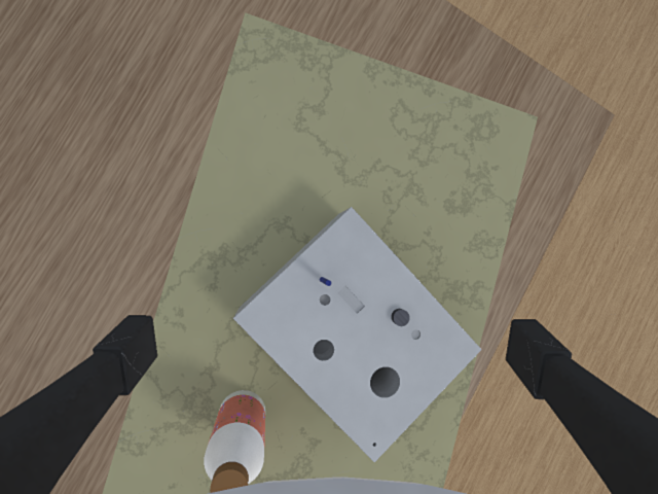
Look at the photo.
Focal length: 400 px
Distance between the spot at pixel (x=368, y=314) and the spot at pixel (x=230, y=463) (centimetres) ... 18
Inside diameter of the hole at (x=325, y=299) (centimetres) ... 1
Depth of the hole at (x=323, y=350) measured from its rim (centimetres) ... 3
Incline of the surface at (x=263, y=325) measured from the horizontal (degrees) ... 0
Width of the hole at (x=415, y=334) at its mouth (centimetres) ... 1
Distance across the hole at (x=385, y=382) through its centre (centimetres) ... 3
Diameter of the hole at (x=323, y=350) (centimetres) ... 2
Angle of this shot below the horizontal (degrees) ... 82
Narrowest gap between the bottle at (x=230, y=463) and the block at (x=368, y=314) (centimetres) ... 6
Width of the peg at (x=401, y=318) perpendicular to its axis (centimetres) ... 2
